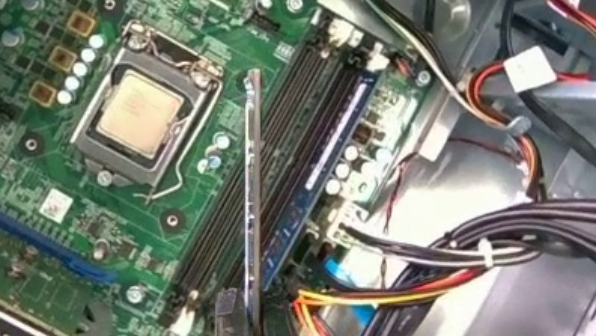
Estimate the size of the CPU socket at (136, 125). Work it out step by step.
Physical span ≈ 6.7 cm
Endpoints: (111, 172), (180, 45)
Span in the image = √((180 - 111)² + (172 - 45)²) = 145 px
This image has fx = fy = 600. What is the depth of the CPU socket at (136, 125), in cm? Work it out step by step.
Depth = focal length × physical span / span in the image = 600 × 6.7 / 145 = 27.7 cm
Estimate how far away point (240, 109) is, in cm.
28.6
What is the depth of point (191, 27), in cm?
28.4
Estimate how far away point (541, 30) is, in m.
0.302
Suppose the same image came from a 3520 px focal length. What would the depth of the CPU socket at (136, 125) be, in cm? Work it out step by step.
Depth = focal length × physical span / span in the image = 3520 × 6.7 / 145 = 162.6 cm
